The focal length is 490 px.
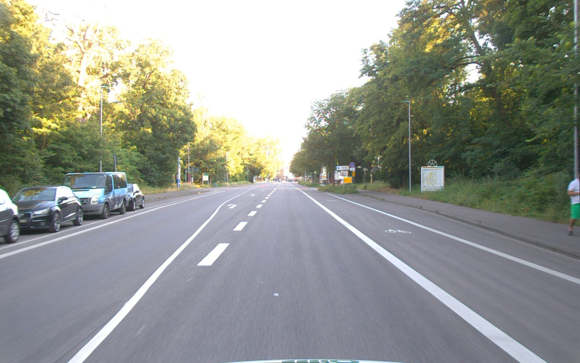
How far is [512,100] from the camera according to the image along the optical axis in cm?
3850

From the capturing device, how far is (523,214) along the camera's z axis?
2072 centimetres

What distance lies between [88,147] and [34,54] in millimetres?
13868

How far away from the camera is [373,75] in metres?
58.0

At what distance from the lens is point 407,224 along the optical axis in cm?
1703

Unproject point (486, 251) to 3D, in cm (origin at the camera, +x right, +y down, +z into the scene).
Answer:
(432, 155, 1097)

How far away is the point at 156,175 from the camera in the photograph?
2427 inches

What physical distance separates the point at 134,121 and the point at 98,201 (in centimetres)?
4603

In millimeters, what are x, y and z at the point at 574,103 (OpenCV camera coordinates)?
(9740, -2484, 16981)

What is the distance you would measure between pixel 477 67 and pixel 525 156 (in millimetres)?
7568

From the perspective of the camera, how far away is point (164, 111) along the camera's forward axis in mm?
60472

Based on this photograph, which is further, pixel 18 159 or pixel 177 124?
pixel 177 124

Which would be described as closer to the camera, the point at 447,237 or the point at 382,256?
the point at 382,256

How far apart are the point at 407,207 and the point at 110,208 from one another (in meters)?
16.4

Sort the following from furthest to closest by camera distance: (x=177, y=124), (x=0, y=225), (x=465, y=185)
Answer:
(x=177, y=124)
(x=465, y=185)
(x=0, y=225)

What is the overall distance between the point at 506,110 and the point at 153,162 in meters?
43.6

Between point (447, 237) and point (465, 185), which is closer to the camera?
point (447, 237)

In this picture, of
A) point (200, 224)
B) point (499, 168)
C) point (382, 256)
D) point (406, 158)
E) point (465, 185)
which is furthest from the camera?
point (406, 158)

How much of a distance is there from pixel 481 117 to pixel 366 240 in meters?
34.6

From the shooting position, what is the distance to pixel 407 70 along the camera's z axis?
119ft

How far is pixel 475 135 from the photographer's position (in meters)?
43.5

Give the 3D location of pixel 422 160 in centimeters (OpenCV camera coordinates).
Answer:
(1300, -179, 4963)

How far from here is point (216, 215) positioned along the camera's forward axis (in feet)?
66.7
